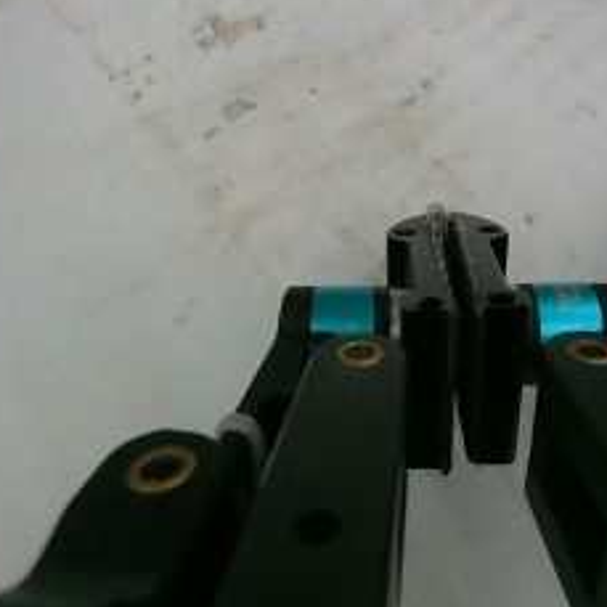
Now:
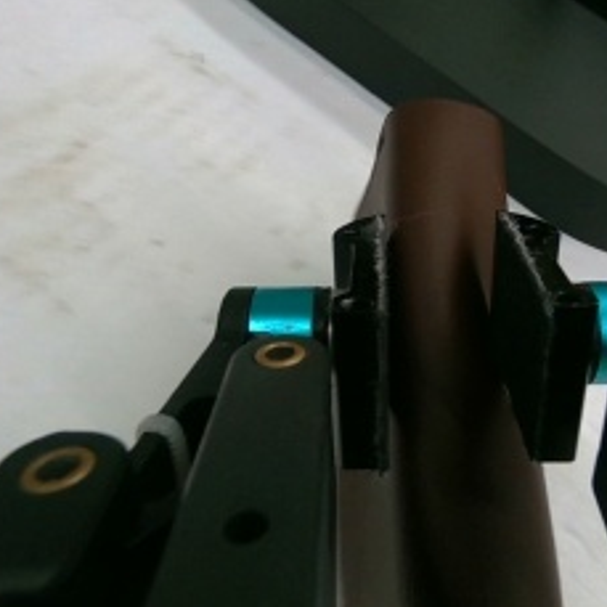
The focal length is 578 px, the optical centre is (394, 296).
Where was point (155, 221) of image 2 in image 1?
[523, 187]
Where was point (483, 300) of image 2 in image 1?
moved
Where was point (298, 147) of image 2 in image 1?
out of view
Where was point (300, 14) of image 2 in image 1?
out of view
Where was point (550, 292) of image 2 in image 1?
on the gripper
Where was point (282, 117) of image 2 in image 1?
out of view
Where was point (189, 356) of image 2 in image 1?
hidden
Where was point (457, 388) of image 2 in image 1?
moved
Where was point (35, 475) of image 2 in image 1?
on the gripper
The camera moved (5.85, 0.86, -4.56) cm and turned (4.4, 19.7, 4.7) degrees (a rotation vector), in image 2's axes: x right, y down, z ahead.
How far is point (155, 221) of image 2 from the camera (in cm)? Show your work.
Same point in image 1: (523, 187)
Lens distortion: small
Without the rotation = (523, 187) rotated by (-4.4, -19.7, -4.7) degrees = (314, 232)
Disparity in x = 314 − 155 = 159 px
Pixels from centre = 314 − 394 = -80 px
Depth = (focal length × move right − pixels from centre × move ahead) ÷ disparity = (578 × 5.85 − (-80) × (-4.56)) ÷ 159 = (3381.3 − 364.8) ÷ 159 = 3016.5 ÷ 159 = 19.0 cm
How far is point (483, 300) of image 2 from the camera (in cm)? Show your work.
Same point in image 1: it moved, so can't triangulate
Estimated depth ≈ 10.1 cm
